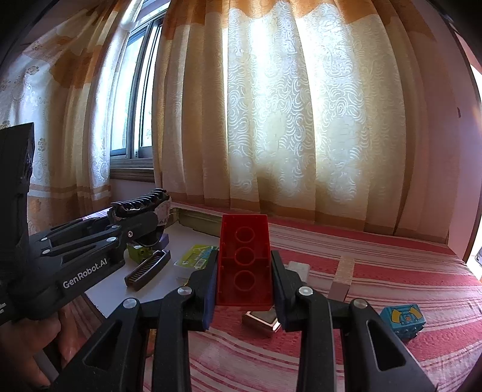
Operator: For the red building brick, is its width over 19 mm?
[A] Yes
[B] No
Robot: A
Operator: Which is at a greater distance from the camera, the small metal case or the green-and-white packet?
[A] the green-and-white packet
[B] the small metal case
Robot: A
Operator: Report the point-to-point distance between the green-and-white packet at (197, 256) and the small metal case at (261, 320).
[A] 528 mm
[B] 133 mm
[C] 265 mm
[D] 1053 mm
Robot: B
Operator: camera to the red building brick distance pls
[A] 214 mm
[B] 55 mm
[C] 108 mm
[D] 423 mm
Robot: C
